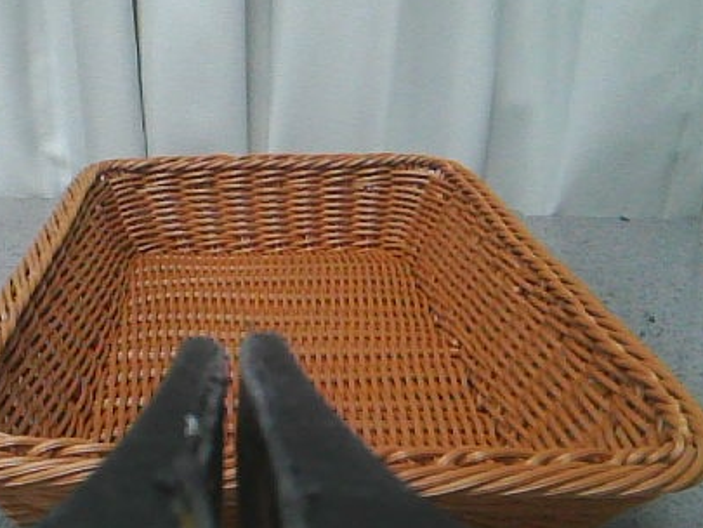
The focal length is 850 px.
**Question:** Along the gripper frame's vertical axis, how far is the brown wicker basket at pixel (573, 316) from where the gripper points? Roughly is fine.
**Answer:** Down: 0.09m.

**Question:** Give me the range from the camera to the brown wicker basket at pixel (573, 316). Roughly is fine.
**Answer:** About 0.34m.

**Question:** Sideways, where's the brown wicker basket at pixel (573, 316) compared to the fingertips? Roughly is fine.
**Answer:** Right: 0.14m.

